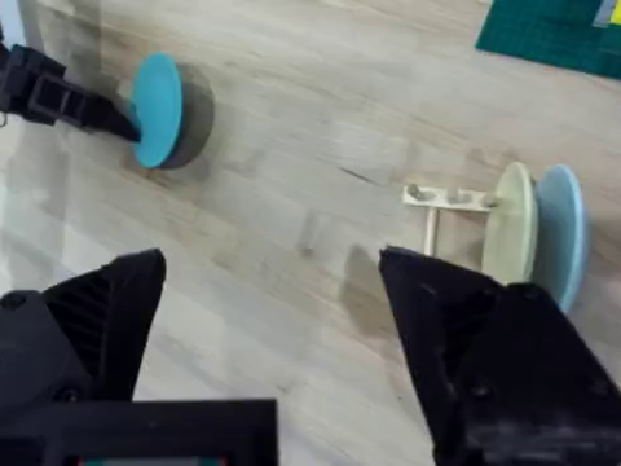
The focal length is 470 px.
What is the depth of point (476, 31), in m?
0.393
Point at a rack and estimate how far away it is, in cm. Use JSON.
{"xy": [445, 198], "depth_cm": 38.2}
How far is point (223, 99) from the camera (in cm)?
48.3
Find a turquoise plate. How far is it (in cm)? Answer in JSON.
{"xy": [157, 110], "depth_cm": 48.2}
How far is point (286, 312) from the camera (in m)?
0.447
